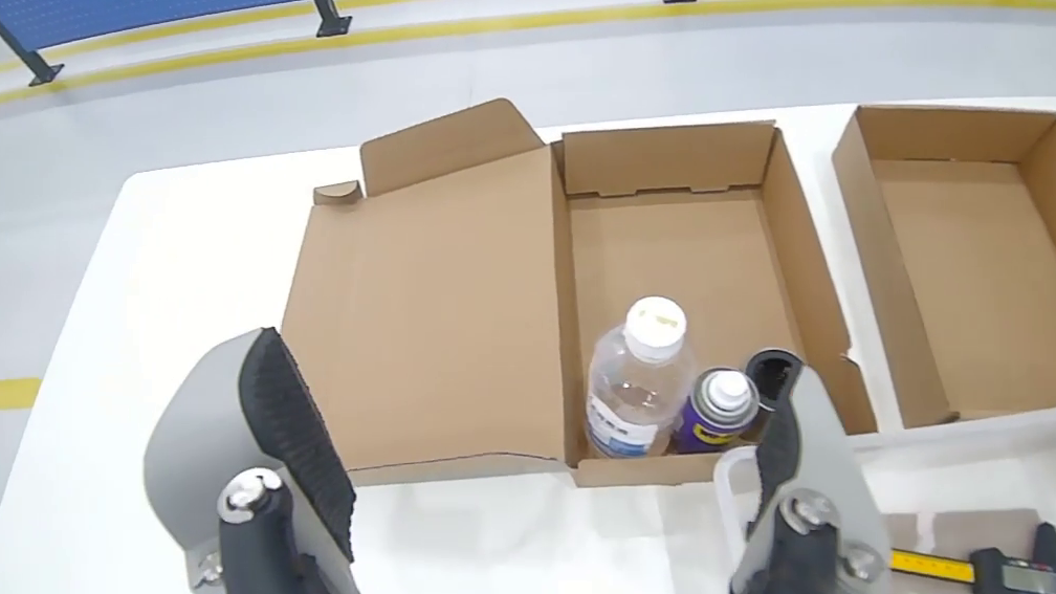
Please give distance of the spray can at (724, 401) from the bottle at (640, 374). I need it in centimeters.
about 7.3 cm

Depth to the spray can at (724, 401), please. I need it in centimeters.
about 31.4 cm

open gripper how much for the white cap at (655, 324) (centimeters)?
about 3.0 cm

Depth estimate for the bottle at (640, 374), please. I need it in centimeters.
about 27.6 cm

